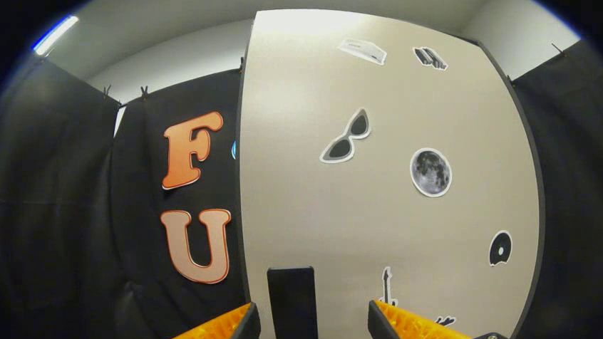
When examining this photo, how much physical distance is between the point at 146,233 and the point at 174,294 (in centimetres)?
29.4

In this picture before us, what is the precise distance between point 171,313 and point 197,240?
393mm

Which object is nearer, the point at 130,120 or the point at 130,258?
the point at 130,258

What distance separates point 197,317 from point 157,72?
1.398m

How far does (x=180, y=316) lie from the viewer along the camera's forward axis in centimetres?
64.1

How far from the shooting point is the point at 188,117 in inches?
33.81

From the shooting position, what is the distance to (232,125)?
32.21 inches

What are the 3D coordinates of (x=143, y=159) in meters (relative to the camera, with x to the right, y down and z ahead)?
(-0.663, -0.080, 0.826)

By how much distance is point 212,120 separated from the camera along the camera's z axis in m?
0.837

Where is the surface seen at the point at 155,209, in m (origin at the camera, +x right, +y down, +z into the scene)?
(-0.565, 0.150, 0.764)

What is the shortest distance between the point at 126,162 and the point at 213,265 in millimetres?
651

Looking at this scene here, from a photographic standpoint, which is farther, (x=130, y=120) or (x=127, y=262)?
(x=130, y=120)

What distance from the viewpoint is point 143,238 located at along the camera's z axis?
2.396 ft

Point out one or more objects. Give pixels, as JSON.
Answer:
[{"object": "flat rectangular handle", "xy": [294, 327]}, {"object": "shoe cabinet door", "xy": [378, 228]}, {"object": "round moon", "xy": [430, 171]}]

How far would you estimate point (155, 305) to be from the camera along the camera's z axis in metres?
0.633

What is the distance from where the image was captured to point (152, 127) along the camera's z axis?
87.2 centimetres

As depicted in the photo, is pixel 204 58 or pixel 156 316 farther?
pixel 204 58

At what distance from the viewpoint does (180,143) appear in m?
0.826
